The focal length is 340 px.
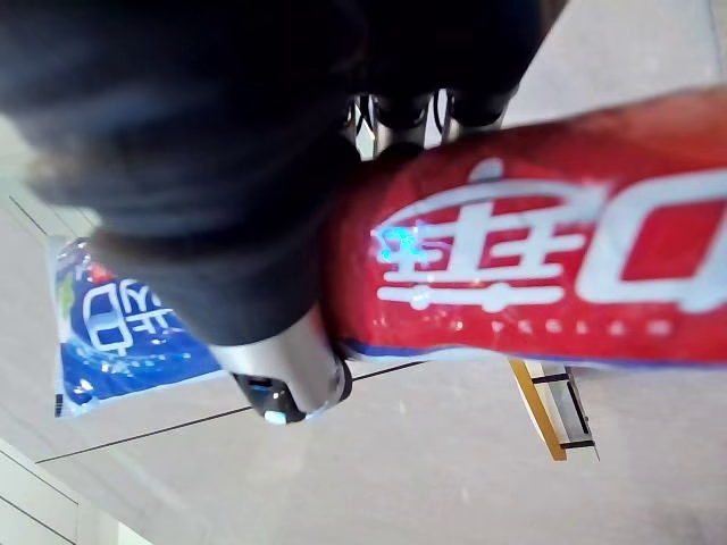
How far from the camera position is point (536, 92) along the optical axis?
31.2 cm

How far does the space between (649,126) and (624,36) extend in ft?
1.096

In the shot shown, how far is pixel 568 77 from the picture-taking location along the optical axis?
300 millimetres

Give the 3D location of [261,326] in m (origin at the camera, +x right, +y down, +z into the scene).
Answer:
(-0.019, 0.009, 0.070)

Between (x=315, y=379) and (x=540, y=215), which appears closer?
(x=540, y=215)

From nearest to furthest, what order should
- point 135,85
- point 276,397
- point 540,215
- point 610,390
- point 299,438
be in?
1. point 135,85
2. point 540,215
3. point 276,397
4. point 610,390
5. point 299,438

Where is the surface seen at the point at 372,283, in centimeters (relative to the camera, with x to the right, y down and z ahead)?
(0.4, 0.0, 7.5)

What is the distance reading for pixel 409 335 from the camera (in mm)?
74

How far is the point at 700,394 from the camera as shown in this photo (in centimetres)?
43.0

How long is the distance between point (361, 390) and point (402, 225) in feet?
1.699

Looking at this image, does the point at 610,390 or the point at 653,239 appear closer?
the point at 653,239

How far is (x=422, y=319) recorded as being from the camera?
72 mm

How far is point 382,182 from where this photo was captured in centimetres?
7.2

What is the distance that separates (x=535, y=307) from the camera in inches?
2.38

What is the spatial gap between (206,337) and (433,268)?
5.0cm

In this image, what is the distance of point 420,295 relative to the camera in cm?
7.0

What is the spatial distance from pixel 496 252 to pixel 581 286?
0.014 metres

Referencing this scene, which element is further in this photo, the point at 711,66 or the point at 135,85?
the point at 711,66

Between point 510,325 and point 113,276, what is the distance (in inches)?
4.15

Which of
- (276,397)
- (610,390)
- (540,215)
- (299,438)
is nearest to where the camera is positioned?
(540,215)

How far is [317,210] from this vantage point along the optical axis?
63 mm

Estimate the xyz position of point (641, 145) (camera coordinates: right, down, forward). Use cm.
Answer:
(4.4, -2.1, 5.3)

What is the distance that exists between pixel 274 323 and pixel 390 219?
3.2 cm
